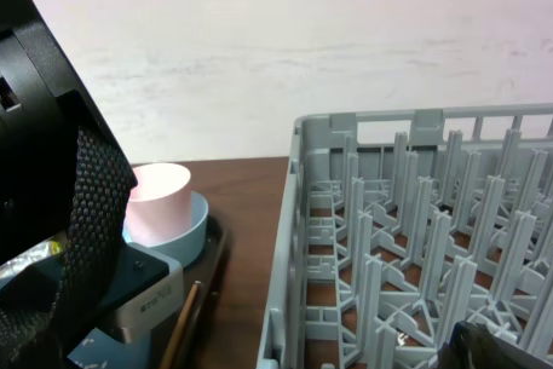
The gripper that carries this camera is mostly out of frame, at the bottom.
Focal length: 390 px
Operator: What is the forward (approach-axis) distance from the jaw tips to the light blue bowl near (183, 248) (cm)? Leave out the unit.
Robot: 25.2
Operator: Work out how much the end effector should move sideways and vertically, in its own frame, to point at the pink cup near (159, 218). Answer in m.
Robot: 0.079 to the left, then 0.076 down
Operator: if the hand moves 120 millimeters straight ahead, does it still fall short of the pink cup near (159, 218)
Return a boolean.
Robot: true
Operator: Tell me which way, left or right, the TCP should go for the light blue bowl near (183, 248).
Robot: left
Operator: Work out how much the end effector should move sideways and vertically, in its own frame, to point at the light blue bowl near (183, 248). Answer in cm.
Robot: 6.0 to the left, then 11.0 down
